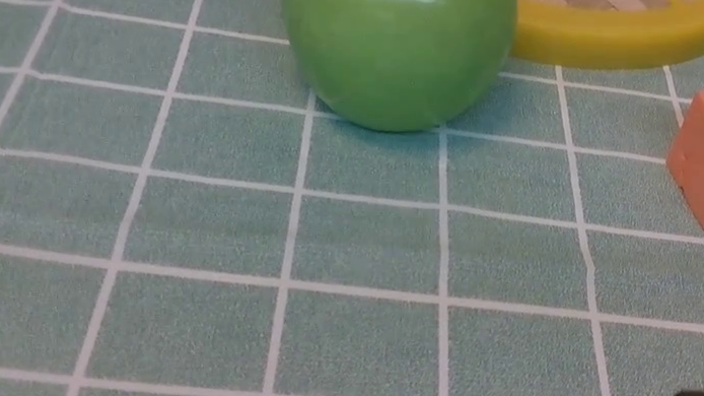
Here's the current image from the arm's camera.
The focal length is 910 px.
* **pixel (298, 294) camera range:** 27.4 cm.
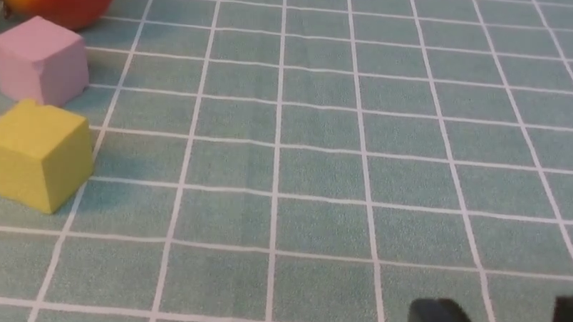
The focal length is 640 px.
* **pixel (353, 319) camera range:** 26.9 cm.
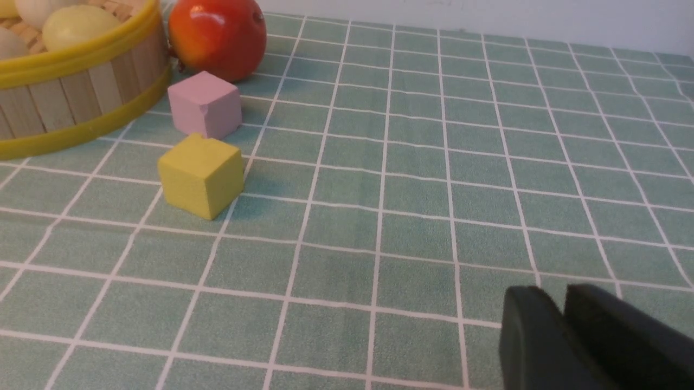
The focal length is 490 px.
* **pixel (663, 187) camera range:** 36.7 cm.
